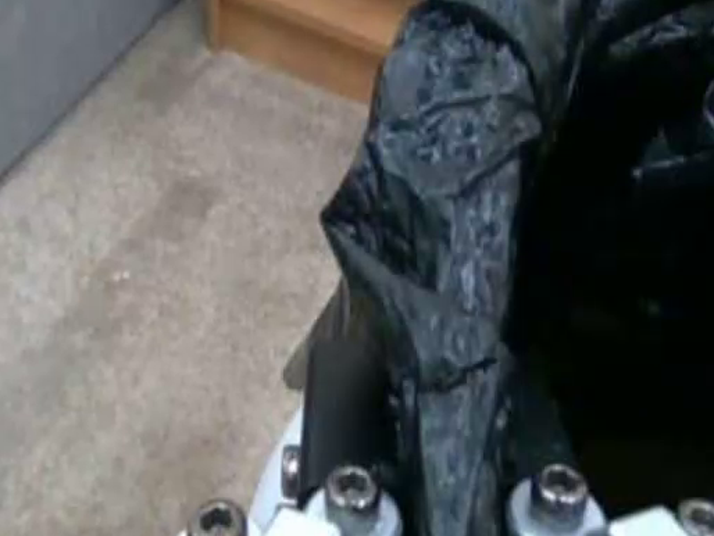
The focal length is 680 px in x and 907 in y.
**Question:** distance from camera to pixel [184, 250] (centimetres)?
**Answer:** It's roughly 61.1 cm from the lens.

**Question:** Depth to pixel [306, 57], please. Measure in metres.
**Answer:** 0.811 m, roughly.

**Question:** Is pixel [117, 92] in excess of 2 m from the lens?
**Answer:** No

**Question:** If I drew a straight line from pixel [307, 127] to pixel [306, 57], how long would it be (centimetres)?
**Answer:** It comes to 8.1 cm.

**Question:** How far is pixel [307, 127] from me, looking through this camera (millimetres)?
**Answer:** About 766 mm.

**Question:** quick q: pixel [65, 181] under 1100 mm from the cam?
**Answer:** Yes

